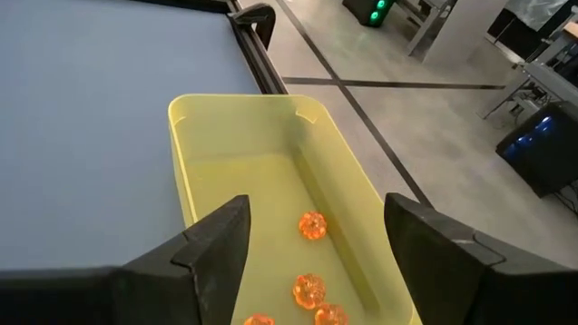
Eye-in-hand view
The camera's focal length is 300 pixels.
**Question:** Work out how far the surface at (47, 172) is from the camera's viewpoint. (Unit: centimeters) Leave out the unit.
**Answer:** 20.9

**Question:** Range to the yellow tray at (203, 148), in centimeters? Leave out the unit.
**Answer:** 25.0

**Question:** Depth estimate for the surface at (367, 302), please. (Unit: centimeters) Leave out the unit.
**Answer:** 21.8

